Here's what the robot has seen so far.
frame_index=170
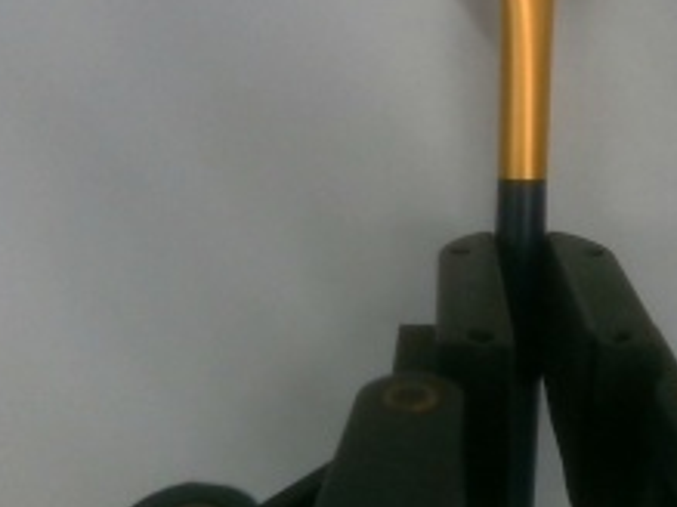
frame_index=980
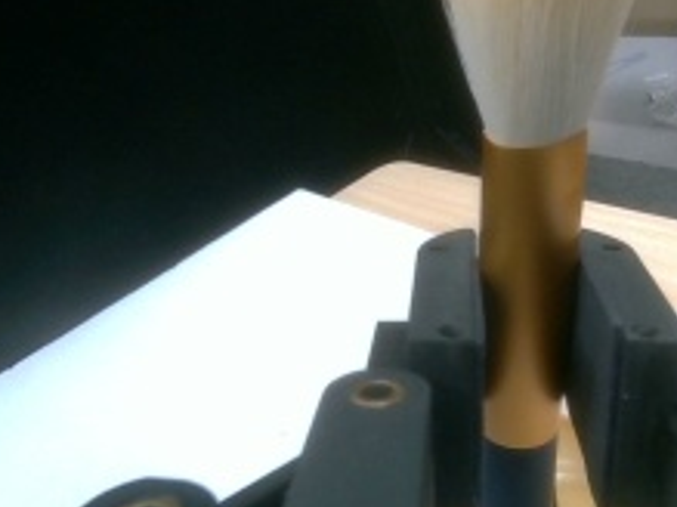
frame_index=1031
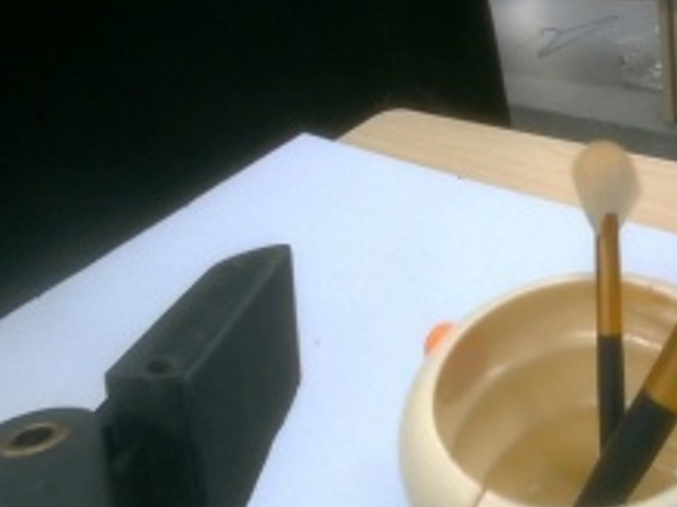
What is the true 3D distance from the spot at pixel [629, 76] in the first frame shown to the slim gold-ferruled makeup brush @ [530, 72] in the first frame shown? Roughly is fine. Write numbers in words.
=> four centimetres
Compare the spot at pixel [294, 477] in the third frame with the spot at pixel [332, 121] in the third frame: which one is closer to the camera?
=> the spot at pixel [294, 477] in the third frame
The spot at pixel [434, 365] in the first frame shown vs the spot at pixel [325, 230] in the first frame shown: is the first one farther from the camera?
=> no
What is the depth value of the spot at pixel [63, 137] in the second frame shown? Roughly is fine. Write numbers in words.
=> one hundred fifteen centimetres
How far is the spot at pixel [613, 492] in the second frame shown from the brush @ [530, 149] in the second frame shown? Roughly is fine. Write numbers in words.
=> four centimetres
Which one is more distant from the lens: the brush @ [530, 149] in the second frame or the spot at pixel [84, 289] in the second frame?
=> the spot at pixel [84, 289] in the second frame
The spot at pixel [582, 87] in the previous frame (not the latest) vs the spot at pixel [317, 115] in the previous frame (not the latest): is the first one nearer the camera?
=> yes
